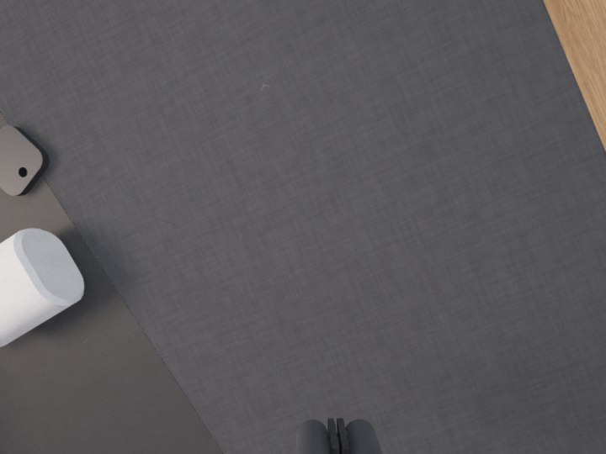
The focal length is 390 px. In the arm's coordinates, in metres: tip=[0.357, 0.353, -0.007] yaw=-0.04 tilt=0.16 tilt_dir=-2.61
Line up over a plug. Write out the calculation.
Plug: at (34, 282)
Spot straight below the gripper: (339, 376)
Error right in the picture ≈ -0.106 m
Error up in the picture ≈ 0.040 m
Picture right, in the arm's axes = (cos(yaw), sin(yaw)) = (cos(-0.04), sin(-0.04)) = (0.999, -0.040)
Picture up, in the arm's axes = (-sin(yaw), cos(yaw)) = (0.040, 0.999)
Move = error right × picture right + error up × picture up = -0.106 × (0.999, -0.040) + 0.040 × (0.040, 0.999) = (-0.104, 0.044) m
New position = tip + move = (0.357, 0.353) + (-0.104, 0.044) = (0.253, 0.397) m
Distance to move = √((-0.104)² + 0.044²) = 0.113 m
Lined up already (within 0.02 m)? 0.113 ≥ 0.02, so no
